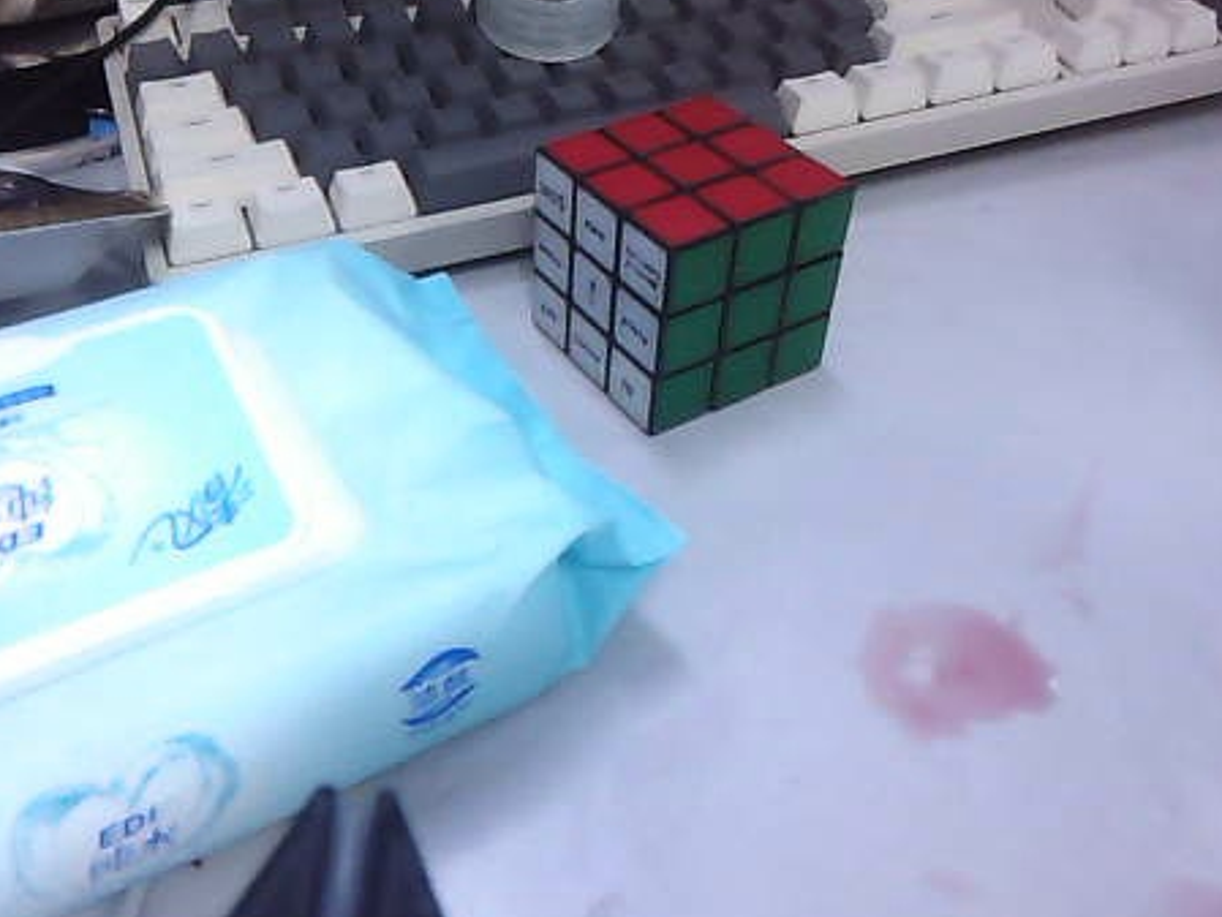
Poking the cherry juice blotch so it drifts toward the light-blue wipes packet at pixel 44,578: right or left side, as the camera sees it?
Right.
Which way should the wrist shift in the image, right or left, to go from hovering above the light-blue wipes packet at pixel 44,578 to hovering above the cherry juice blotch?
Right.
